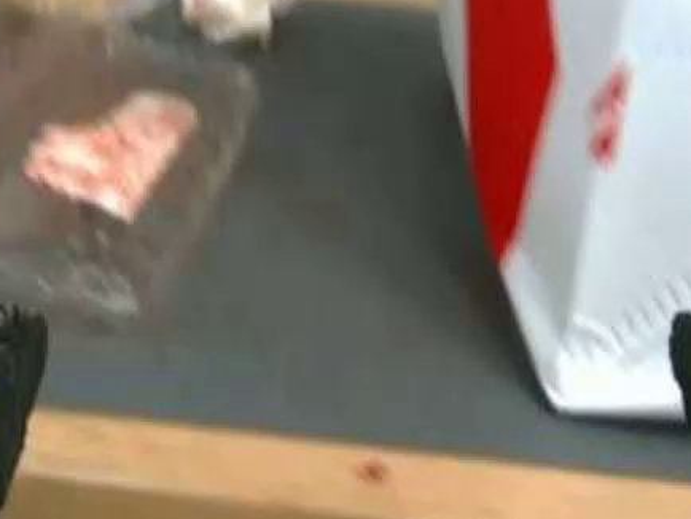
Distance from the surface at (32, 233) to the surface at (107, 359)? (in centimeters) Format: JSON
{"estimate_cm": 7.5}
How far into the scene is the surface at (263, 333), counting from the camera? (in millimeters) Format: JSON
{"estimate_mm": 299}
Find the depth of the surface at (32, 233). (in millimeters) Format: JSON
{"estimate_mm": 326}
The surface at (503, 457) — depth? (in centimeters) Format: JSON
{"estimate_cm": 26.6}
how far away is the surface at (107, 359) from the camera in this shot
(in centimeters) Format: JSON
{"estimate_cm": 28.0}
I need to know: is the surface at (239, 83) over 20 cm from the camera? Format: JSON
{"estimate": true}
